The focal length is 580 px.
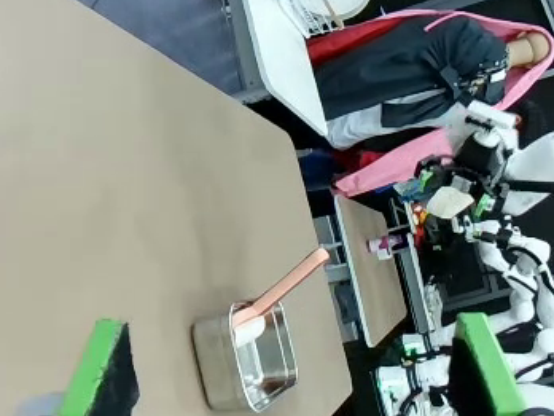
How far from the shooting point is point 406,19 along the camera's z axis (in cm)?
206.8

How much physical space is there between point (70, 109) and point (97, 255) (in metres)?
0.143

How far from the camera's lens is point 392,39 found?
2.042m

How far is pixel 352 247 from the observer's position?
2.210 meters

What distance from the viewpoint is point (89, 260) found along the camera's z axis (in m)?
0.504

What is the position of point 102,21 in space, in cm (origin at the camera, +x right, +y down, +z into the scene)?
(-20.1, -21.2, 62.1)

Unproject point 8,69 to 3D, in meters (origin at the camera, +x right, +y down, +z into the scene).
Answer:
(-0.232, -0.116, 0.452)

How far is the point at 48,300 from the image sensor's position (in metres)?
0.436

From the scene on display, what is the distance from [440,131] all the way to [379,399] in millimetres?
1002

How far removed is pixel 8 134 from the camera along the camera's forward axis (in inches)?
17.20

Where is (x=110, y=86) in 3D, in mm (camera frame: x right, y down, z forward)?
(-183, -131, 609)

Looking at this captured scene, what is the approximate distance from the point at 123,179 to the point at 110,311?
149mm

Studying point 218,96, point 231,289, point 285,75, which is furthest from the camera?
point 285,75

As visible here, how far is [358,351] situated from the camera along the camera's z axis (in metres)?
2.055

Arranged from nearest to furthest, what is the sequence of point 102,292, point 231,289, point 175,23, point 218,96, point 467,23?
1. point 102,292
2. point 231,289
3. point 218,96
4. point 467,23
5. point 175,23

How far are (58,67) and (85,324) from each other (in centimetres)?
24.6

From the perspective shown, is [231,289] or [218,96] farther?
[218,96]

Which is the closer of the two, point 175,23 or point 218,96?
point 218,96

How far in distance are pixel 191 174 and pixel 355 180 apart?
4.950 ft

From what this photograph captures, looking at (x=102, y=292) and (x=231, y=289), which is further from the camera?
(x=231, y=289)

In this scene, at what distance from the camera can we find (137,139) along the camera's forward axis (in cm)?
64.3

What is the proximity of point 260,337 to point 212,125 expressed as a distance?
323 mm

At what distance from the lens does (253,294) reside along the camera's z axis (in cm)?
84.7
